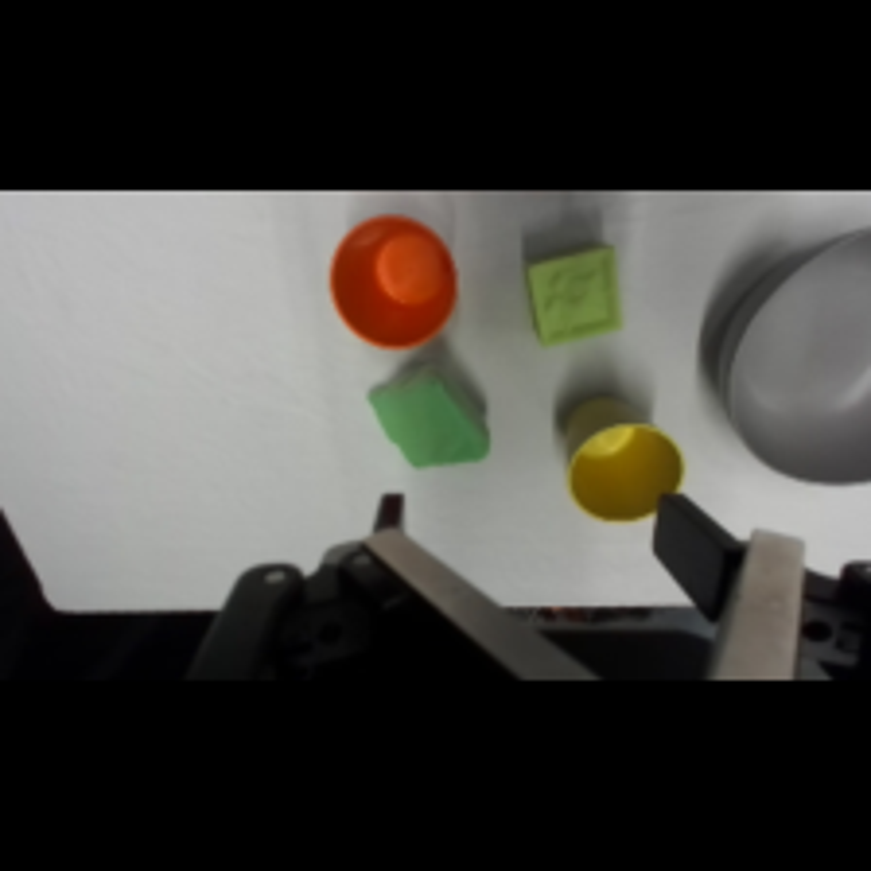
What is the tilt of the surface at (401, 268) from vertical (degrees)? 89 degrees.
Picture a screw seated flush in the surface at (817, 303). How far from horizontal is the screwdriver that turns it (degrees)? 89 degrees.
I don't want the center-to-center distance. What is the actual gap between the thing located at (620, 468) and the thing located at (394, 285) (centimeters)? 12 cm.
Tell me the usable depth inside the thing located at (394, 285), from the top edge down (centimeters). 8 cm.
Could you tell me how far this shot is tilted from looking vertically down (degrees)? 24 degrees.
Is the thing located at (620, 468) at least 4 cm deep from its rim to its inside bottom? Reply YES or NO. YES.
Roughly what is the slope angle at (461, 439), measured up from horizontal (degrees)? 19 degrees.
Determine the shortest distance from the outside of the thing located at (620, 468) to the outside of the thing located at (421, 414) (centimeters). 6 cm.
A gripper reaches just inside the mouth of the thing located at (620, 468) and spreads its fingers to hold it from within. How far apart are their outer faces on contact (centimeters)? 8 cm.
